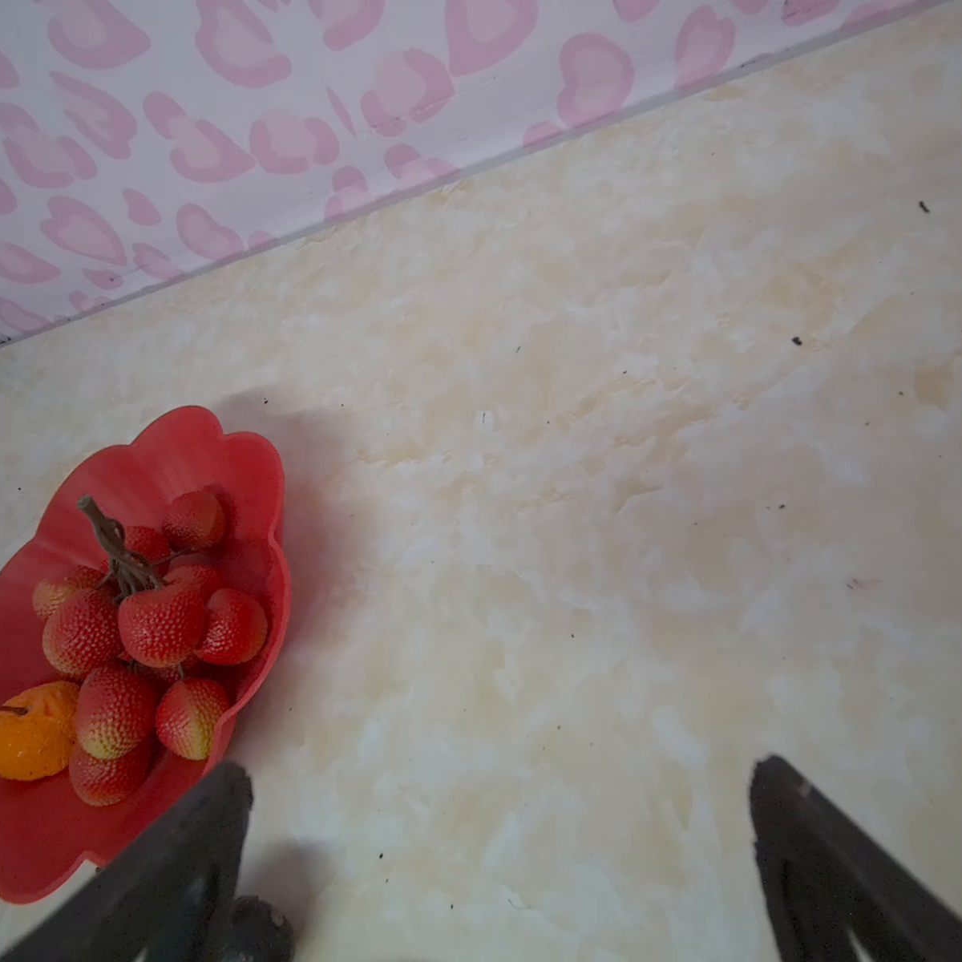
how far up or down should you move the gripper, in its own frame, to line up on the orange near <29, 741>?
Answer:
Down: 0.17 metres.
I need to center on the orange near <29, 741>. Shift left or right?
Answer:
Left.
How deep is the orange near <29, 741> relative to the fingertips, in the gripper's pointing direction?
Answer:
Approx. 0.15 metres.
